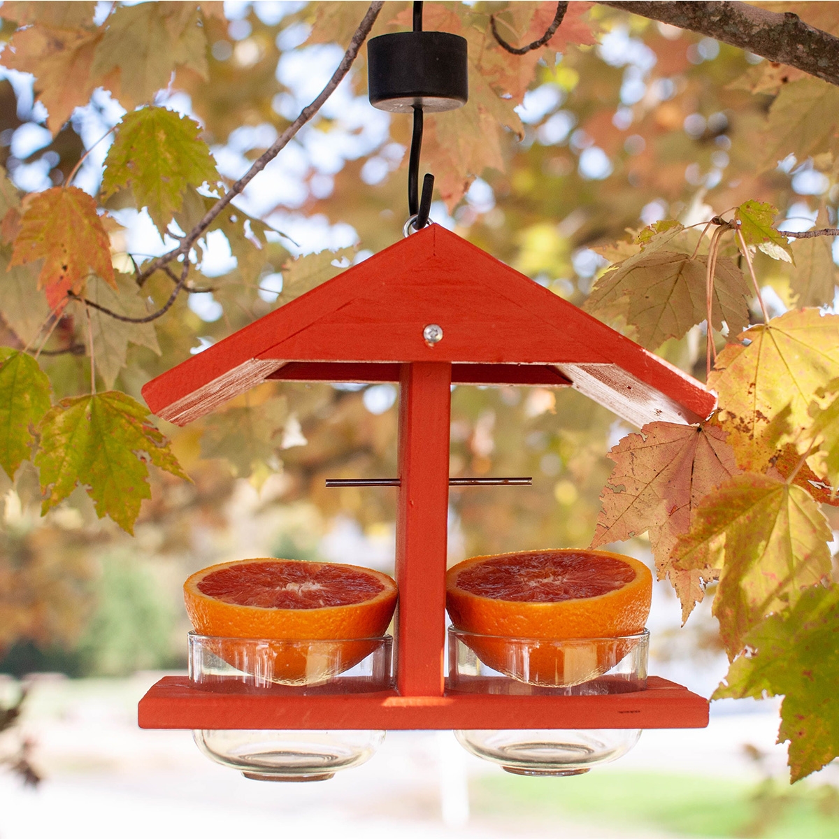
Of the red base platform at pixel [419, 710] and the spot at pixel [810, 98], the camera is farther from the spot at pixel [810, 98].
The distance between the lens and the red wooden bird feeder at pixel [428, 351] is 52 centimetres.
Measured from the camera, the clear glass dish at pixel [289, 681] is 53 centimetres away.
Looking at the spot at pixel [450, 154] and the metal perch rod at pixel [450, 482], what sits nearer the lens is the metal perch rod at pixel [450, 482].
The black rubber cylinder at pixel [418, 71] has a depth from the camera of 58 centimetres.
From the lens, the halved orange at pixel [293, 612] is about 52 centimetres away.
